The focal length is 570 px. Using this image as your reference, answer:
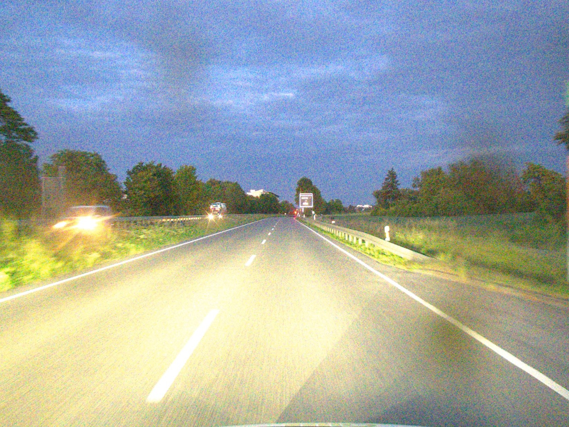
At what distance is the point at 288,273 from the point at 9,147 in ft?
121

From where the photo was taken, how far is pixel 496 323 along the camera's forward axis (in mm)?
8089

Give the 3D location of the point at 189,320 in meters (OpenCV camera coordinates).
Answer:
(-1.33, 1.43, 8.13)

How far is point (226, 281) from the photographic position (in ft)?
41.2

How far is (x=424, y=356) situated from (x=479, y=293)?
17.0 feet

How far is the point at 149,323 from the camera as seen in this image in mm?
7892

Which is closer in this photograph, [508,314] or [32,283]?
[508,314]

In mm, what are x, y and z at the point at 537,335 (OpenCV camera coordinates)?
(3261, 1488, 7307)

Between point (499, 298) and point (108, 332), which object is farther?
point (499, 298)

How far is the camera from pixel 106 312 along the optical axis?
8.63 m

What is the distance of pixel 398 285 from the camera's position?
40.1ft

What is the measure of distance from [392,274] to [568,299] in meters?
5.29

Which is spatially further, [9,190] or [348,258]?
[9,190]

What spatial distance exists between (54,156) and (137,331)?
7981cm

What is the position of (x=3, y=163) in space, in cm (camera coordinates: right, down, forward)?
(-1880, -318, 3898)

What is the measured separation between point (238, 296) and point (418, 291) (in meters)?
3.60

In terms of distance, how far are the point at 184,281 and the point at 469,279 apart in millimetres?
6263

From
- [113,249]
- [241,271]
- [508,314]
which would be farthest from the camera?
[113,249]

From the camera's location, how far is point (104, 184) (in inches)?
3137

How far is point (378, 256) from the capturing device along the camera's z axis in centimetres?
2020

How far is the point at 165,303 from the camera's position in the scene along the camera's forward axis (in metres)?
9.44

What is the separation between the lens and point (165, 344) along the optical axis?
21.7ft

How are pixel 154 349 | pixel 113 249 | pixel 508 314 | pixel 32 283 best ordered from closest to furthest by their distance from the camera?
pixel 154 349, pixel 508 314, pixel 32 283, pixel 113 249
